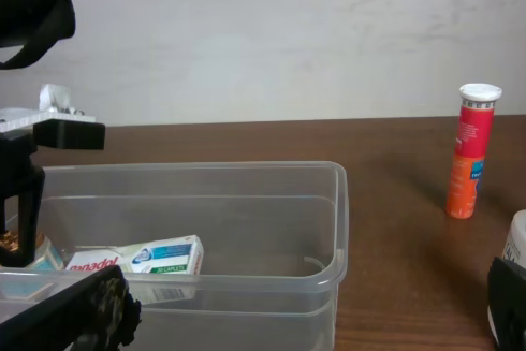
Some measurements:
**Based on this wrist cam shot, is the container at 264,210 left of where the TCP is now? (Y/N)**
Y

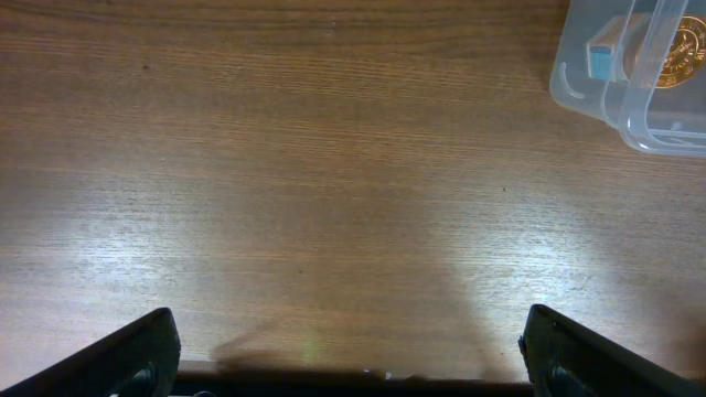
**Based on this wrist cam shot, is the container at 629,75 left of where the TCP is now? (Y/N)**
N

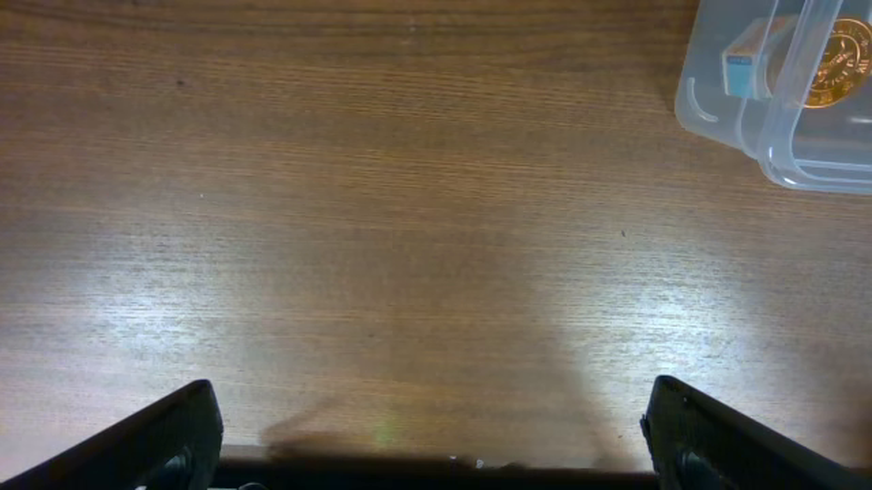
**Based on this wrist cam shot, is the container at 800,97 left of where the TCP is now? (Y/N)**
N

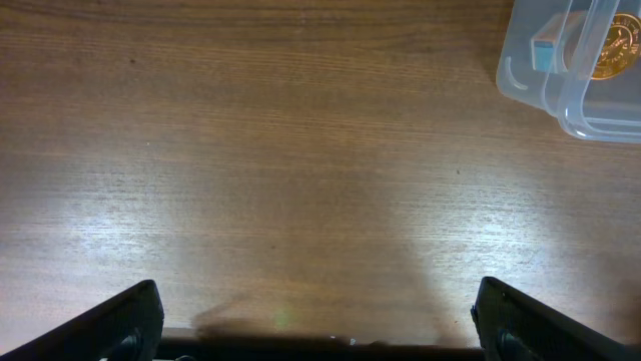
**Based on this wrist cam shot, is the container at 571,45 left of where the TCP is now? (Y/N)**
N

